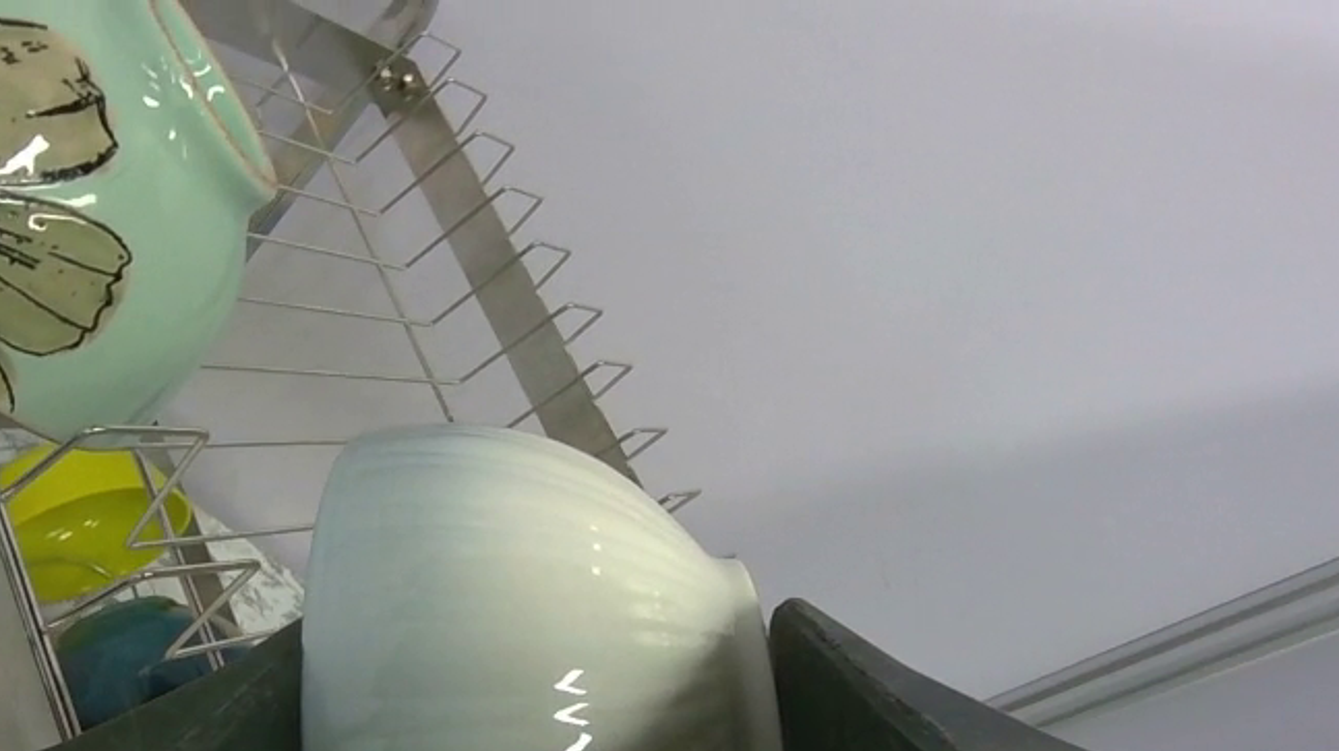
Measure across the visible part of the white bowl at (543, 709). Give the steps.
True size ~ 6.8 cm
Edges: (303, 709), (775, 709)
Apparent size = 775 - 303 = 472 px
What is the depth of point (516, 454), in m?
0.14
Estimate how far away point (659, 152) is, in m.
0.47
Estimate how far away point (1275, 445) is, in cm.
54.5
